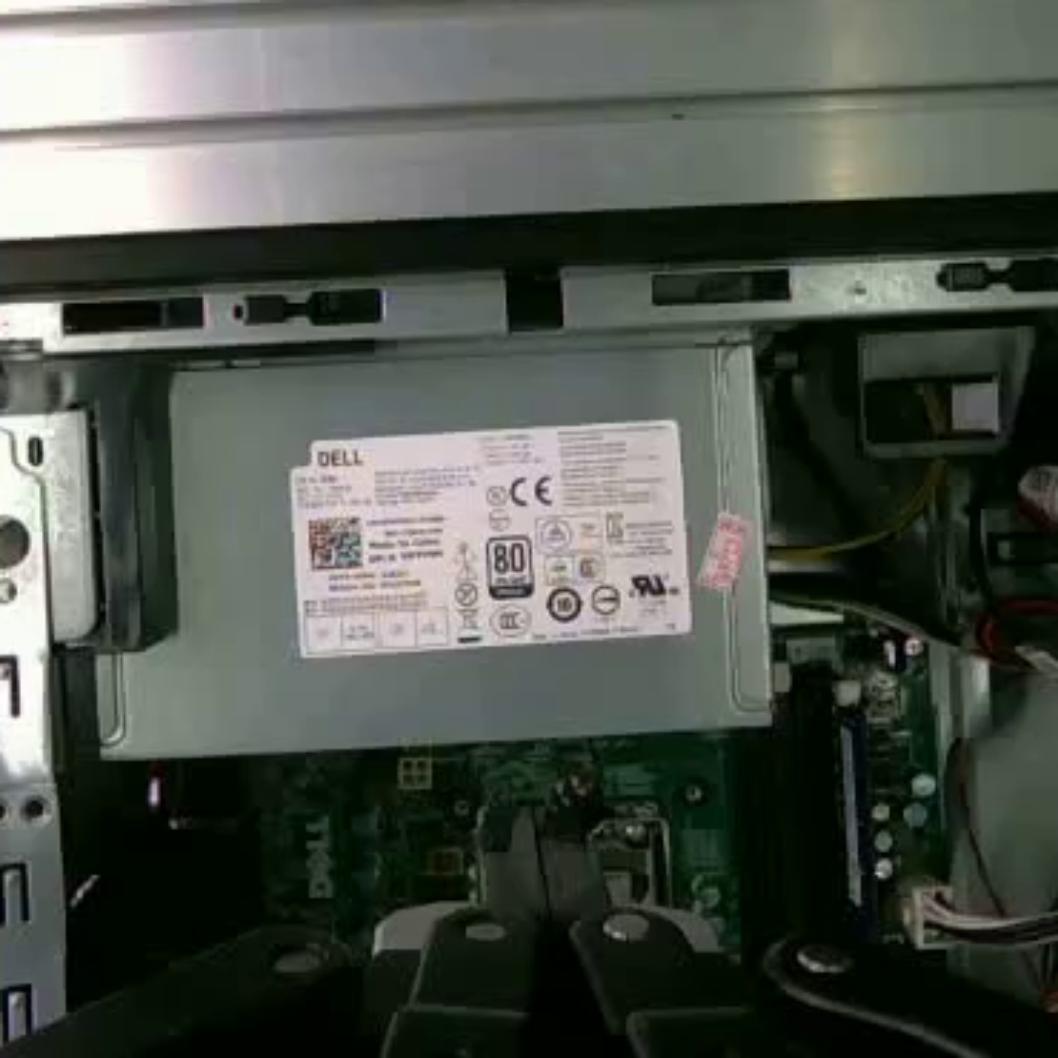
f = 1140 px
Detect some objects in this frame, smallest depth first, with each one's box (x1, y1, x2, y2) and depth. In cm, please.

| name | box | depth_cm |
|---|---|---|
| silver power supply unit | [97, 337, 769, 758] | 22.4 |
| green motherboard | [844, 638, 952, 941] | 35.7 |
| green motherboard | [252, 735, 741, 946] | 36.1 |

